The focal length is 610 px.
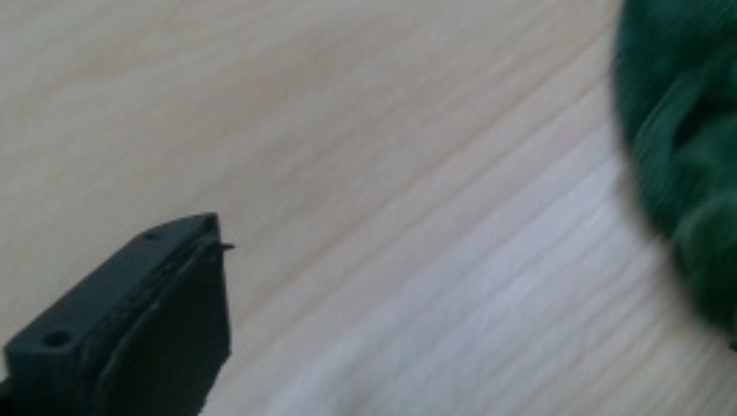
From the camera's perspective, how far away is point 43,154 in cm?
19.7

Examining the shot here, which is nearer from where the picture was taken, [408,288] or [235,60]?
[408,288]

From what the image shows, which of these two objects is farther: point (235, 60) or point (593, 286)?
point (235, 60)

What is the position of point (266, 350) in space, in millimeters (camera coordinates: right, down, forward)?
(-26, 37, 161)

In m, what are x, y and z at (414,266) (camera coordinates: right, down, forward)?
(0.013, 0.016, 0.164)

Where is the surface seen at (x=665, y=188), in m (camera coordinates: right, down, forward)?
(0.080, -0.005, 0.156)

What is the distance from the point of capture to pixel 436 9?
0.651ft

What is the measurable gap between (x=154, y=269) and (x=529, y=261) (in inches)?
4.22

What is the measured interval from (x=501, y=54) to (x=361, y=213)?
6.8 centimetres

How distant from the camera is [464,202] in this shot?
0.555 ft

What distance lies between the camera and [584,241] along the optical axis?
0.159 m

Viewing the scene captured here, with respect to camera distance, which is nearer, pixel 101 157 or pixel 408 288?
pixel 408 288

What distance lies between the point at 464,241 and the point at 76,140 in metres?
0.126

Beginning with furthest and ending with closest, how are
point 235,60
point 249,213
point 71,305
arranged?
point 235,60 > point 249,213 > point 71,305

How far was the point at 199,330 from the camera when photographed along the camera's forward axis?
87 mm

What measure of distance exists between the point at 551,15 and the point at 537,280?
89mm

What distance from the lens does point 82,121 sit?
0.200m

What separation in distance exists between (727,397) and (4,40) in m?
0.250

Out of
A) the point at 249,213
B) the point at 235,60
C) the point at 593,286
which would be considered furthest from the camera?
the point at 235,60

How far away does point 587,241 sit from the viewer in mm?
159

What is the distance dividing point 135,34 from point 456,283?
0.139m

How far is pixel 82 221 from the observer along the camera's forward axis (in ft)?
0.608

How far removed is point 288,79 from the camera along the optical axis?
195mm
